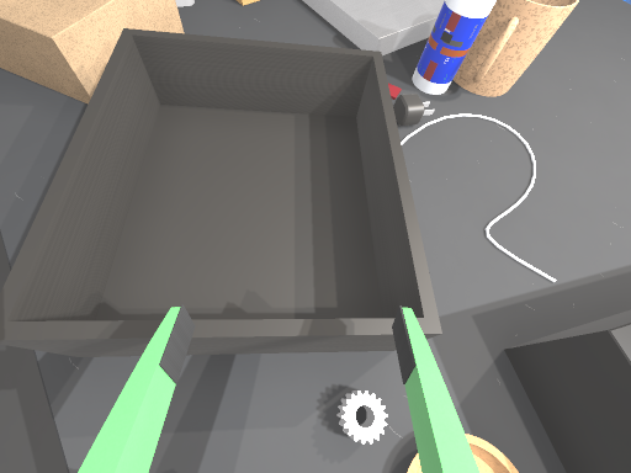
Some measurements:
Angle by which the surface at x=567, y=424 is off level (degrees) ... 90
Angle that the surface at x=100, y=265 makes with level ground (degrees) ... 90
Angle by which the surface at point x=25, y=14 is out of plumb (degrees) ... 90
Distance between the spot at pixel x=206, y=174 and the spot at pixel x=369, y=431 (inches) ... 9
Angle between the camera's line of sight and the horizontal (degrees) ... 62
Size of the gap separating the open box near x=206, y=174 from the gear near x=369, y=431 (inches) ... 1
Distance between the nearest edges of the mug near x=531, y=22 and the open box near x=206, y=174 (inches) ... 5
